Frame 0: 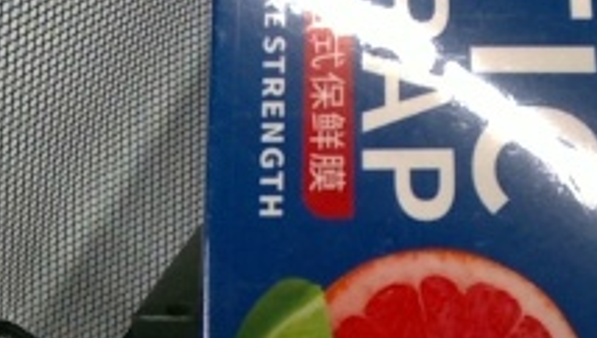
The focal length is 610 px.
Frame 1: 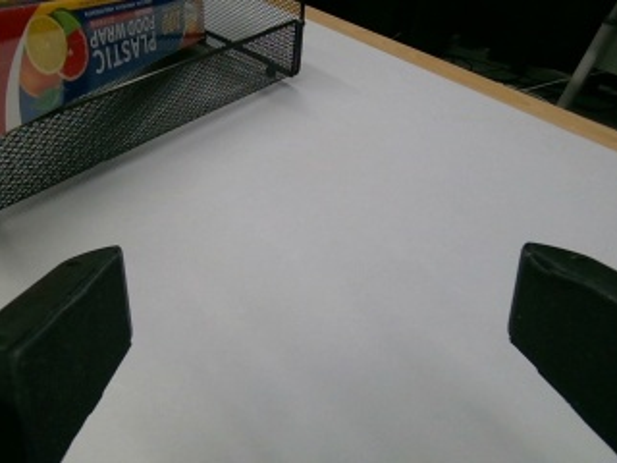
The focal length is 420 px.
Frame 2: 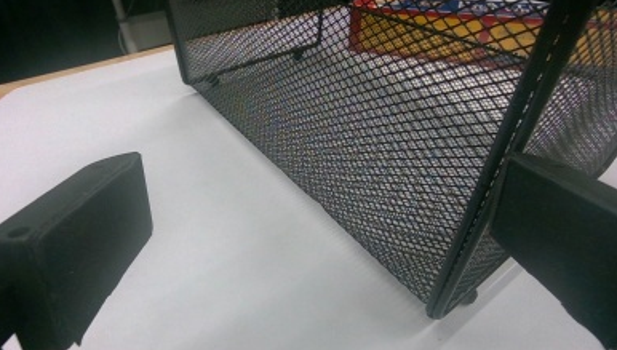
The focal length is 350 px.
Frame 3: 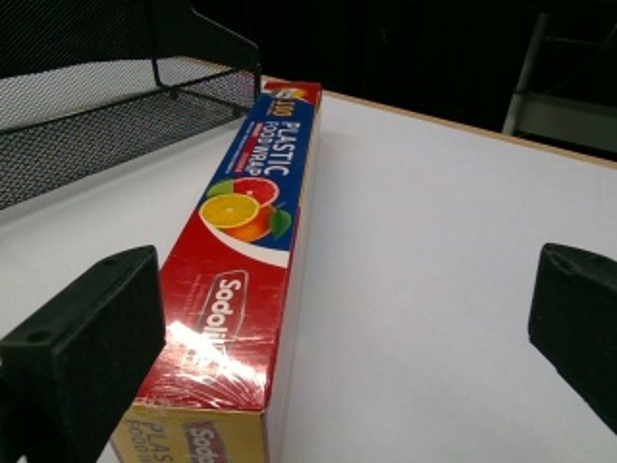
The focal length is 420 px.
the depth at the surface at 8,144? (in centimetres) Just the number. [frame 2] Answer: 28.4
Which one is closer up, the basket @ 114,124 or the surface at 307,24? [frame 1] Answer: basket @ 114,124
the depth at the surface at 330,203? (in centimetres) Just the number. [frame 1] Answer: 29.0
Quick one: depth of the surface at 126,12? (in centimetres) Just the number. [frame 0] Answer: 30.3
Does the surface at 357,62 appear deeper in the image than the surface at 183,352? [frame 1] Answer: yes
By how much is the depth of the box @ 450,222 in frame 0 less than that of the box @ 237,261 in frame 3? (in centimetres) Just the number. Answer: 11.4
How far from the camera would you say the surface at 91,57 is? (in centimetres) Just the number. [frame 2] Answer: 152.0
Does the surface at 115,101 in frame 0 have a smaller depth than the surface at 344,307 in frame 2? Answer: no
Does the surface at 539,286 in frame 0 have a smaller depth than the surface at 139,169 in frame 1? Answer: yes
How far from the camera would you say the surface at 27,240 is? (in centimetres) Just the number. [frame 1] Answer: 24.4
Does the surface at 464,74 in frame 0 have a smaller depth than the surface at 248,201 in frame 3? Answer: yes
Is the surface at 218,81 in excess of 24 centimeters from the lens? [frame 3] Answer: yes
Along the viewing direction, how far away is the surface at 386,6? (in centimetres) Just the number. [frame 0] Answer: 6.8
